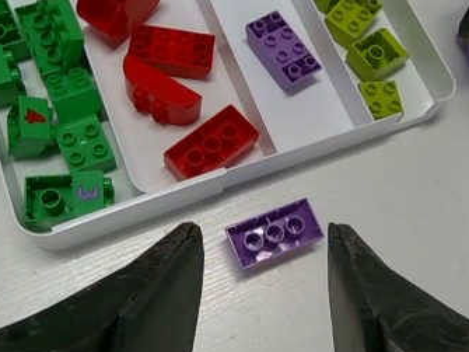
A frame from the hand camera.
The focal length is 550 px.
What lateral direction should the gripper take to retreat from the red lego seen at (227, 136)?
right
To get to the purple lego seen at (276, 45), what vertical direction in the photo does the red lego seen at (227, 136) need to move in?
up
